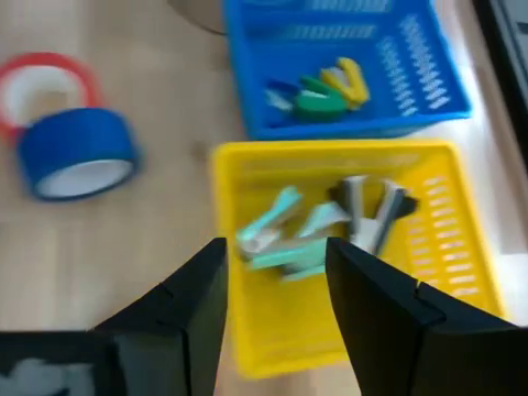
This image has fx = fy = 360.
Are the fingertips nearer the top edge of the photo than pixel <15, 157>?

no

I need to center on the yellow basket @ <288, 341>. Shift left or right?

right

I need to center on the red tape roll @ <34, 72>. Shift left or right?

left

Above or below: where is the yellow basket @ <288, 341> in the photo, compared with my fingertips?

below

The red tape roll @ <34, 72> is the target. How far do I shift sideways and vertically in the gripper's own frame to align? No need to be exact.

6 in to the left; 2 in up

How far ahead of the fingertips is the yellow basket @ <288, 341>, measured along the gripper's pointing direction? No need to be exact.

approx. 3 in

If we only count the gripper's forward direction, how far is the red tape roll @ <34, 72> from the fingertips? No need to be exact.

approx. 5 in

